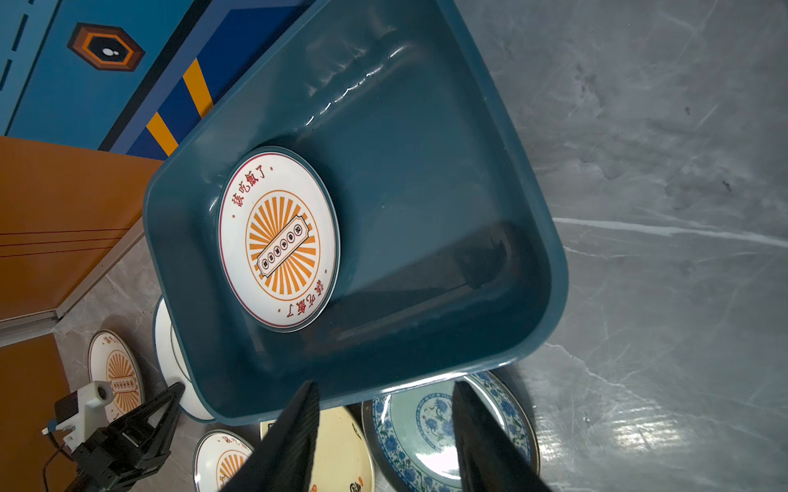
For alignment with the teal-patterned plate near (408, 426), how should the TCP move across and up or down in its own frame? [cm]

Go 2.6cm to the right and 18.7cm down.

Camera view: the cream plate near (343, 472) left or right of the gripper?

Left!

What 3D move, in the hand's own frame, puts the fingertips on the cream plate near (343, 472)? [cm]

The gripper should go 4.3cm to the left, 26.6cm down and 10.2cm forward.

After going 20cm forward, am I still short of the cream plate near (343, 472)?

nope

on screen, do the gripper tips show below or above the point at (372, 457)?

The gripper tips appear above the point at (372, 457) in the photo.

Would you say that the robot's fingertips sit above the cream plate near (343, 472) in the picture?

Yep.

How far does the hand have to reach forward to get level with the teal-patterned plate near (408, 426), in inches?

Approximately 4.0in.

